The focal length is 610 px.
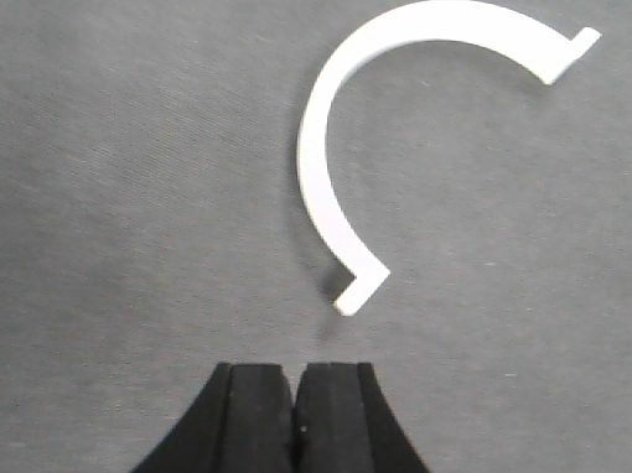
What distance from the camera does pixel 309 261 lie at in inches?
11.13

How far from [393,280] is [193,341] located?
9.6 centimetres

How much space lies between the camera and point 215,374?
104mm

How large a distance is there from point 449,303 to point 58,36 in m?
0.227

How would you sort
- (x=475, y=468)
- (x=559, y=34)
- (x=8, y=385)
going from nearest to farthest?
(x=8, y=385)
(x=475, y=468)
(x=559, y=34)

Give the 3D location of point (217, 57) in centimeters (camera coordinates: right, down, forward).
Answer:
(-4.9, -8.8, 29.8)

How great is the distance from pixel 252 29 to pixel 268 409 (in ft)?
0.820

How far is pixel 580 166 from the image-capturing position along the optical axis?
0.321 m

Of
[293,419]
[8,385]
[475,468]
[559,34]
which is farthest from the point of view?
[559,34]

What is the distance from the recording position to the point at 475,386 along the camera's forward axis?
28.3 cm

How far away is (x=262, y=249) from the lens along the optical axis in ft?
0.920

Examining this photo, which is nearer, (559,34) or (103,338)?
(103,338)

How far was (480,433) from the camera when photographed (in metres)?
0.279

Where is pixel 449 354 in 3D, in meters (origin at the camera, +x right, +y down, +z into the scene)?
(0.061, 0.054, 0.285)

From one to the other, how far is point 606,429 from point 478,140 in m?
0.148

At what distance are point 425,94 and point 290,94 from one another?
2.74 inches

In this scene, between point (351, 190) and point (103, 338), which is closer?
point (103, 338)

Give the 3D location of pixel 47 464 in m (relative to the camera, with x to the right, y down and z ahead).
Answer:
(-0.111, 0.095, 0.249)

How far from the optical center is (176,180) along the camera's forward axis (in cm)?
28.3

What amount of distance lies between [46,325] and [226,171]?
0.105 meters

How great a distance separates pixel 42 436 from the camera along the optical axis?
0.251m

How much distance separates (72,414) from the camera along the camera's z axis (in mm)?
255

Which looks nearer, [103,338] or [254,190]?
[103,338]
